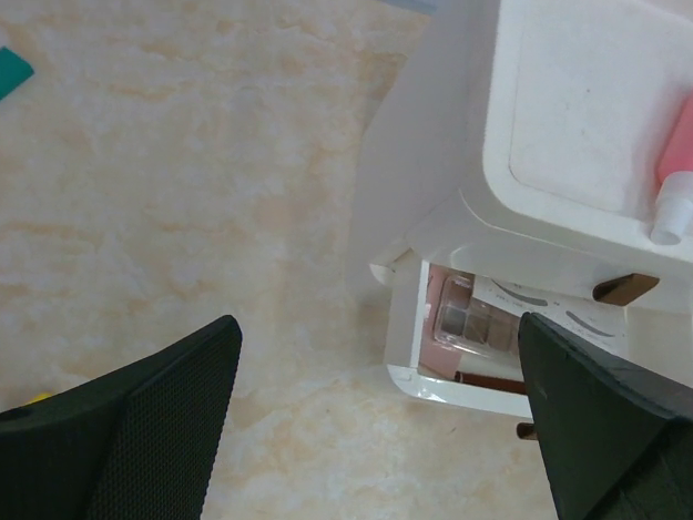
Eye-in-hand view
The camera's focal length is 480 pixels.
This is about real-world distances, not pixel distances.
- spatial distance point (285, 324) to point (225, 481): 5 inches.
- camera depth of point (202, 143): 18 inches.
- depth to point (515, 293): 15 inches.
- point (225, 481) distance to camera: 15 inches.
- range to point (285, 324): 17 inches.
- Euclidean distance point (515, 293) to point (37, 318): 15 inches.
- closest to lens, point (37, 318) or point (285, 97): Point (37, 318).
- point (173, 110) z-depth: 18 inches.
